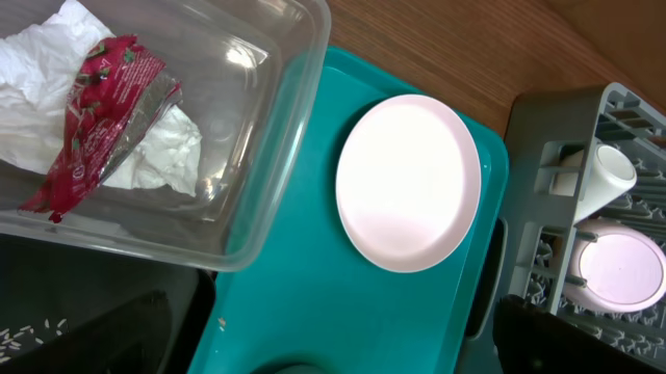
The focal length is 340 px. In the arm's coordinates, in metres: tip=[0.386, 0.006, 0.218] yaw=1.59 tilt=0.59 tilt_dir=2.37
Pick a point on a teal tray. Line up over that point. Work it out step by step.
Teal tray: pixel (317, 310)
Spot straight below the gripper: (246, 231)
Gap right in the image ≈ 0.089 m
Gap up in the image ≈ -0.105 m
Image right, in the arm's axes = (cos(yaw), sin(yaw)) = (cos(1.59), sin(1.59)) = (-0.019, 1.000)
Image up, in the arm's axes = (-sin(yaw), cos(yaw)) = (-1.000, -0.019)
Move = gap right × image right + gap up × image up = 0.089 × (-0.019, 1.000) + (-0.105) × (-1.000, -0.019) = (0.103, 0.091) m
Target = tip + move = (0.386, 0.006) + (0.103, 0.091) = (0.489, 0.097) m
Length of the move = √(0.103² + 0.091²) = 0.137 m
Lined up before moving (within 0.02 m)? 0.137 ≥ 0.02, so no
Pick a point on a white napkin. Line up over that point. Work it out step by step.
White napkin: pixel (43, 52)
Spot straight below the gripper: (246, 231)
Gap right in the image ≈ -0.117 m
Gap up in the image ≈ 0.113 m
Image right, in the arm's axes = (cos(yaw), sin(yaw)) = (cos(1.59), sin(1.59)) = (-0.019, 1.000)
Image up, in the arm's axes = (-sin(yaw), cos(yaw)) = (-1.000, -0.019)
Move = gap right × image right + gap up × image up = -0.117 × (-0.019, 1.000) + 0.113 × (-1.000, -0.019) = (-0.111, -0.119) m
Target = tip + move = (0.386, 0.006) + (-0.111, -0.119) = (0.275, -0.113) m
Length of the move = √((-0.111)² + (-0.119)²) = 0.163 m
Lined up before moving (within 0.02 m)? 0.163 ≥ 0.02, so no
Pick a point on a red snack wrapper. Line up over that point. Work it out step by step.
Red snack wrapper: pixel (123, 92)
Spot straight below the gripper: (246, 231)
Gap right in the image ≈ -0.069 m
Gap up in the image ≈ 0.086 m
Image right, in the arm's axes = (cos(yaw), sin(yaw)) = (cos(1.59), sin(1.59)) = (-0.019, 1.000)
Image up, in the arm's axes = (-sin(yaw), cos(yaw)) = (-1.000, -0.019)
Move = gap right × image right + gap up × image up = -0.069 × (-0.019, 1.000) + 0.086 × (-1.000, -0.019) = (-0.085, -0.071) m
Target = tip + move = (0.386, 0.006) + (-0.085, -0.071) = (0.301, -0.065) m
Length of the move = √((-0.085)² + (-0.071)²) = 0.111 m
Lined up before moving (within 0.02 m)? 0.111 ≥ 0.02, so no
